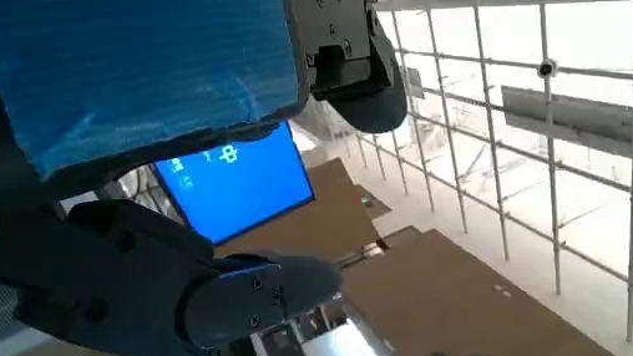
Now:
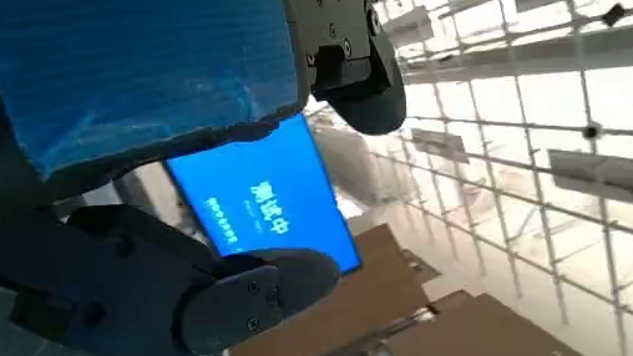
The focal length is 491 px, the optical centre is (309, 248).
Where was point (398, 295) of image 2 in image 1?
[349, 231]
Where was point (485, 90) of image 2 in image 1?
[444, 21]
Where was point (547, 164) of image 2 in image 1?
[500, 102]
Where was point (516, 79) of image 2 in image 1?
[476, 10]
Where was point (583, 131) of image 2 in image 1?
[538, 68]
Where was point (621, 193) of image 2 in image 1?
[568, 133]
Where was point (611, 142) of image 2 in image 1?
[563, 81]
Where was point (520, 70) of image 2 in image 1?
[480, 1]
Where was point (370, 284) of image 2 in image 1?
[322, 219]
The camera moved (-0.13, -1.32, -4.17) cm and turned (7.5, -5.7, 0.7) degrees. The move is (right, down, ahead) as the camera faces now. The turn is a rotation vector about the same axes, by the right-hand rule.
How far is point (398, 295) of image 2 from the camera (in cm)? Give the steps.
In image 1: (349, 231)
Lens distortion: small
With the camera's turn undone = (349, 231) rotated by (-7.5, 5.7, -0.7) degrees = (399, 295)
Disparity in x = 399 - 398 = 1 px, too small to triangulate
Estimated depth ≈ 396.9 cm
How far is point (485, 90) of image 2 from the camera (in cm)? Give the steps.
In image 1: (444, 21)
Lens distortion: small
With the camera's turn undone = (444, 21) rotated by (-7.5, 5.7, -0.7) degrees = (487, 87)
Disparity in y = 87 - 90 = -3 px, too small to triangulate
Estimated depth ≈ 386.9 cm
